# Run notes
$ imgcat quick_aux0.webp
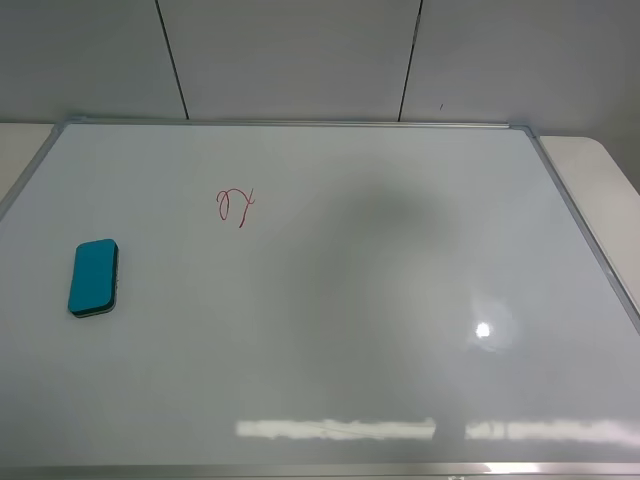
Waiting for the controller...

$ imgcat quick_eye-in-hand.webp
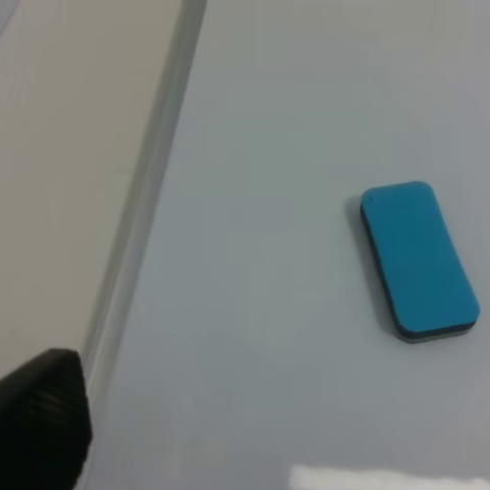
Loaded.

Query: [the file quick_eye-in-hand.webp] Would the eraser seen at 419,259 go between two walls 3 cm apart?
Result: Nope.
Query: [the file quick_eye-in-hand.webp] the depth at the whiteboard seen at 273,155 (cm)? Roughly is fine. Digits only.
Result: 46
